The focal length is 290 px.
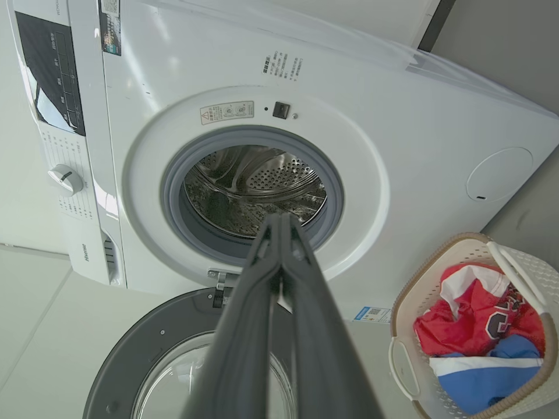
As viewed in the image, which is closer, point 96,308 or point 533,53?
point 533,53

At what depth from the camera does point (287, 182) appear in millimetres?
976

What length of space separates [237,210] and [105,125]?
535 millimetres

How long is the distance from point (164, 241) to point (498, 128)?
63.2cm

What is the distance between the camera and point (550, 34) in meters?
0.529

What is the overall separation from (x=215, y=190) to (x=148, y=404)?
0.597 metres

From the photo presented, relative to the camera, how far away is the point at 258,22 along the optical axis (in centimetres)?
34.9

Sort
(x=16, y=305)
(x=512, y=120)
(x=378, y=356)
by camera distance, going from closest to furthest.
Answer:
(x=512, y=120) → (x=378, y=356) → (x=16, y=305)

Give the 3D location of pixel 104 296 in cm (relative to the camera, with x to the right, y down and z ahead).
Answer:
(-71.7, 35.6, 115.7)

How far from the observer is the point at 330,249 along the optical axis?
621 millimetres

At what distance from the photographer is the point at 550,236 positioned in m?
0.479

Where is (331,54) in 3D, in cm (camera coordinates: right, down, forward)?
(6.4, -19.6, 36.1)

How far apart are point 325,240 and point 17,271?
1349mm

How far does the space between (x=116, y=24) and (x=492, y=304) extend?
0.688m

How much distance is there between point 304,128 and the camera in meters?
0.446

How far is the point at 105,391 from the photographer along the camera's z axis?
511 millimetres

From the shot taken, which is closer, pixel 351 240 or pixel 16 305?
pixel 351 240

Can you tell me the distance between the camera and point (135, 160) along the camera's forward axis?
46.7 cm

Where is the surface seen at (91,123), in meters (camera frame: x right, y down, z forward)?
(-0.281, -0.129, 0.419)

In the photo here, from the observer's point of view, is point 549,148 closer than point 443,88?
No

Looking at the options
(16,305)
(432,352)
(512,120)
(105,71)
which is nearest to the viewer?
(105,71)

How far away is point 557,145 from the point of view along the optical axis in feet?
1.519

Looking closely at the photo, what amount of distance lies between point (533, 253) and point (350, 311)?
16.31 inches
